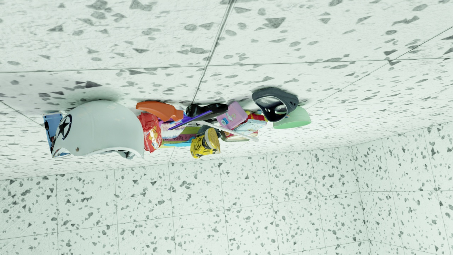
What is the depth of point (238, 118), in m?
1.14
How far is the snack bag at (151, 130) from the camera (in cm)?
113.3
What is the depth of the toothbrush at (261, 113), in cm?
121.5
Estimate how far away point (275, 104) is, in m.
1.03
